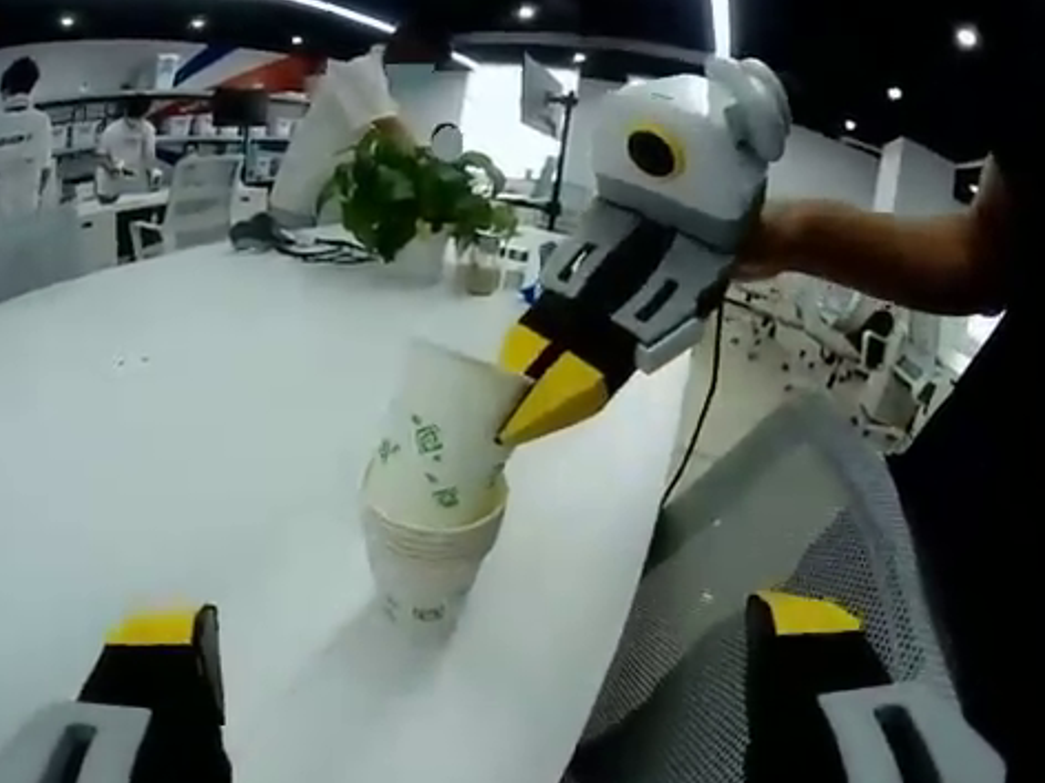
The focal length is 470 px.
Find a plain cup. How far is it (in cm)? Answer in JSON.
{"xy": [437, 461], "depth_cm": 19.7}
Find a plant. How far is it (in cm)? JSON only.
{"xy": [392, 189], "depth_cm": 77.3}
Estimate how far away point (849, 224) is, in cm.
21.0
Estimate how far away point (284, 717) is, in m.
0.187
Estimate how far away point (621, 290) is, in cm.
20.1
